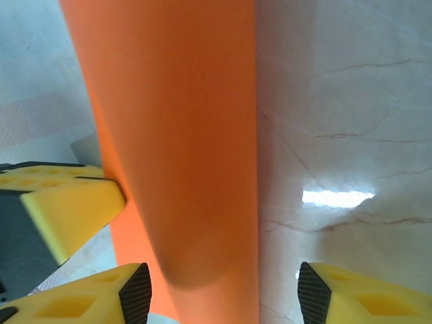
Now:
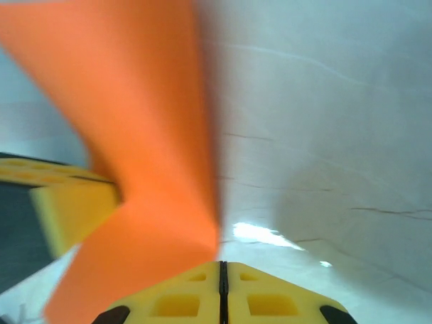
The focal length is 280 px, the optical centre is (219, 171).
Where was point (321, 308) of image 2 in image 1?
on the gripper
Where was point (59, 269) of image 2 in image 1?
[112, 263]
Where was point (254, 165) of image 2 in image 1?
[399, 109]
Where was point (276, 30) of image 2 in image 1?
out of view
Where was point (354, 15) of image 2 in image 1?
out of view
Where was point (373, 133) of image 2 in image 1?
out of view
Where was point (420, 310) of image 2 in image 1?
out of view
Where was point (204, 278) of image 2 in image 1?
on the gripper
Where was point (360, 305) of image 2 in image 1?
out of view
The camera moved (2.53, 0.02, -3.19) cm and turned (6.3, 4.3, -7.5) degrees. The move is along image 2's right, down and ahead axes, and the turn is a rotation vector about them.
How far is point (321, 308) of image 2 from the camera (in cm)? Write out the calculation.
In image 1: it moves with the camera, so can't triangulate
Depth ≈ 6.2 cm
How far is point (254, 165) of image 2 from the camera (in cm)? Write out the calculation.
In image 1: (399, 109)
Lens distortion: small
Corrected for the turn = (399, 109) rotated by (-6.3, -4.3, 7.5) degrees = (373, 164)
Parallax in x = 373 - 254 = 119 px
Pixels from centre = 373 - 219 = 154 px
Depth = (focal length × move right - pixels from centre × move ahead) / parallax = (280 × 2.53 - 154 × (-3.19)) / 119 = (708.4 - (-491.26)) / 119 = 1199.66 / 119 = 10.1 cm
